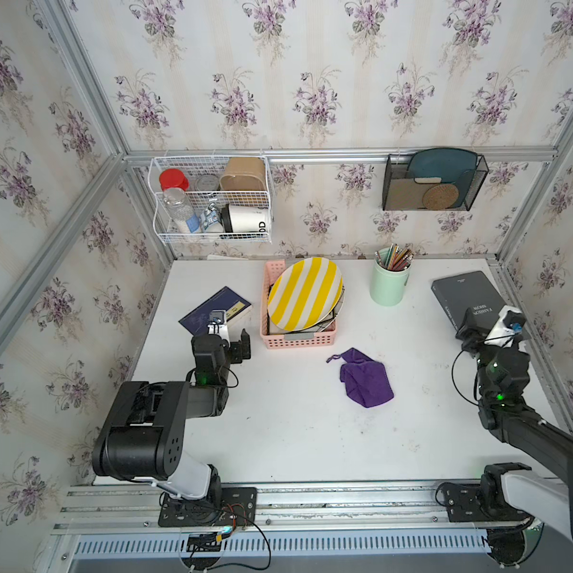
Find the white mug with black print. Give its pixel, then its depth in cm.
(234, 217), 93.9 cm
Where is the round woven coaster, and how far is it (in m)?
(437, 196), 0.991 m
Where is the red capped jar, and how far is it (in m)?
(168, 178), 0.933 m
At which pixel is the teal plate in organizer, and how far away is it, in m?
(429, 165), 0.939 m
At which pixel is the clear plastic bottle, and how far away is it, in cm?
(177, 207), 87.6 cm
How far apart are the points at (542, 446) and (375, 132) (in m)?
0.814
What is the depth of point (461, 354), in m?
0.718
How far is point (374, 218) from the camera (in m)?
1.167
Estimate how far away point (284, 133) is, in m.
0.953
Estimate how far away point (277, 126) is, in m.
0.941
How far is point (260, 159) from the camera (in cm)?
94.0
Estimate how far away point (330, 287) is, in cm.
100.8
